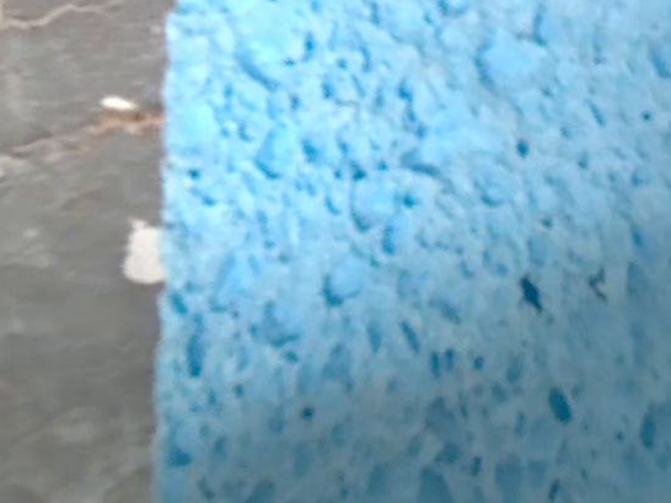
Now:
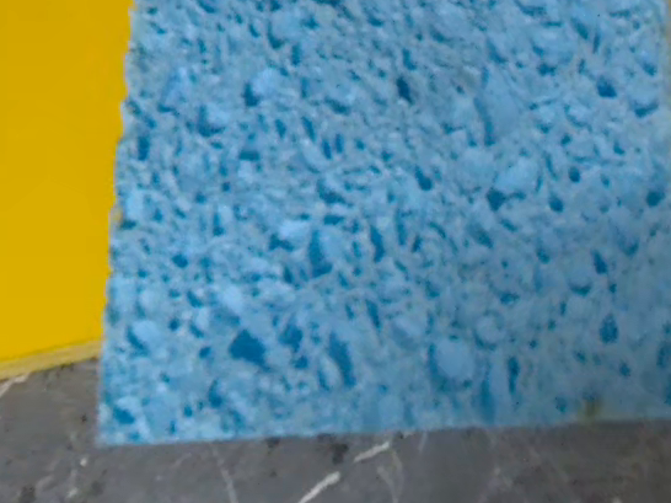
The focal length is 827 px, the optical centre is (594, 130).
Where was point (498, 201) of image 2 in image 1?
moved
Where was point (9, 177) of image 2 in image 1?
out of view
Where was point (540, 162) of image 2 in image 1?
moved
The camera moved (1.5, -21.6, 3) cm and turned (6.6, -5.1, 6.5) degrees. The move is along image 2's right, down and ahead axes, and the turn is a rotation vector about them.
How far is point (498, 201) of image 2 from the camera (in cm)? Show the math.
In image 1: it moved, so can't triangulate
Depth ~ 10.4 cm
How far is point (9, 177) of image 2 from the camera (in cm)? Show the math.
In image 1: out of view, so can't triangulate
Depth ~ 12.7 cm
